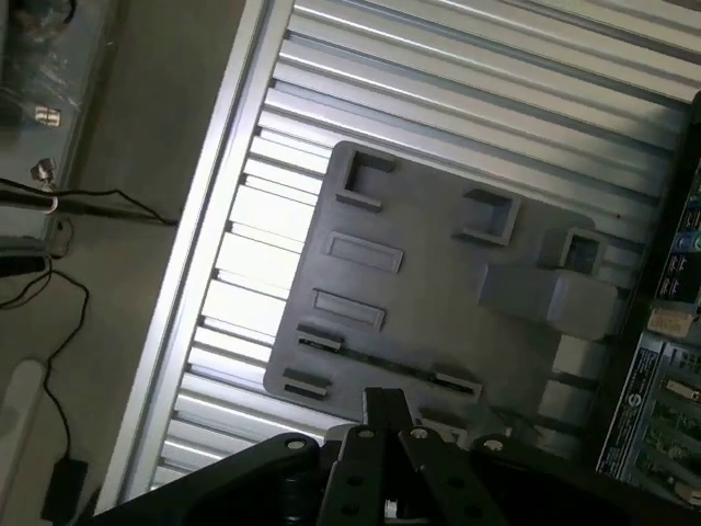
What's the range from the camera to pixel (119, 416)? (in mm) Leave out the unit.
1171
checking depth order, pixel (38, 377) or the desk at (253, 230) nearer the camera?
desk at (253, 230)
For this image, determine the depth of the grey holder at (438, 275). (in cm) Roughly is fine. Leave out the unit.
34
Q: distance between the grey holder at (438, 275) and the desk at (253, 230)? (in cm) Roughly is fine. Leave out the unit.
15
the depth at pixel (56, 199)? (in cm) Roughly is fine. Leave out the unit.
41
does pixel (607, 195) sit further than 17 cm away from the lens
Yes.
